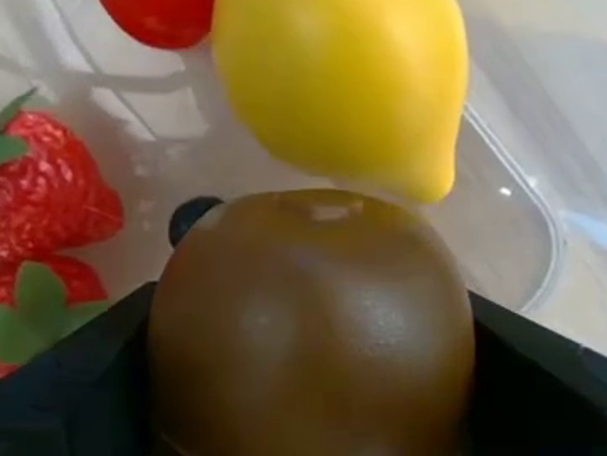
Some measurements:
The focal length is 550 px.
1. can u tell if the tupperware seen at <511, 196> is left or right of gripper
Right.
2. If the hand keeps moving straight where it points, how far until the fingertips are level with the tupperware seen at <511, 196>?
1.3 inches.
3. Up or down, and how much, to bring the fingers in line with the tupperware seen at <511, 196> in the wrist camera picture?
Up by 0.5 inches.
